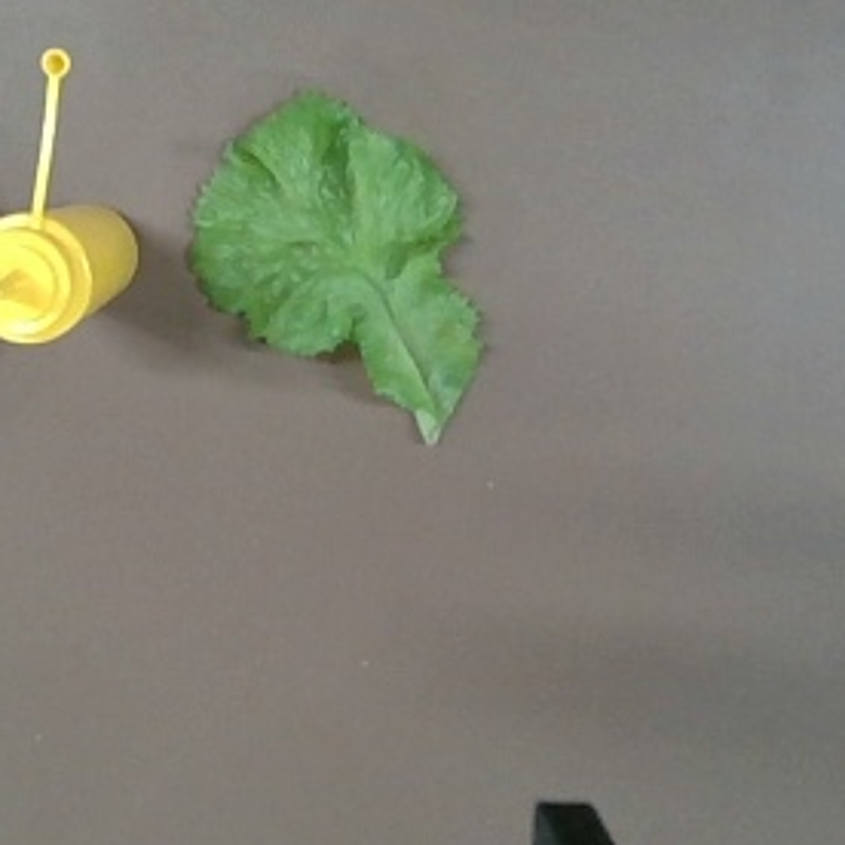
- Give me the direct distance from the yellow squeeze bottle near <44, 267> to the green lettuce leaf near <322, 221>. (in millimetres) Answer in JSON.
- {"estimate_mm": 171}
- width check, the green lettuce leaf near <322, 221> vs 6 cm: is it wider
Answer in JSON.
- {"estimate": true}
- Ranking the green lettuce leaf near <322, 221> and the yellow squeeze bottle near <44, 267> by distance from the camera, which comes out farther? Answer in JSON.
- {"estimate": "green lettuce leaf"}
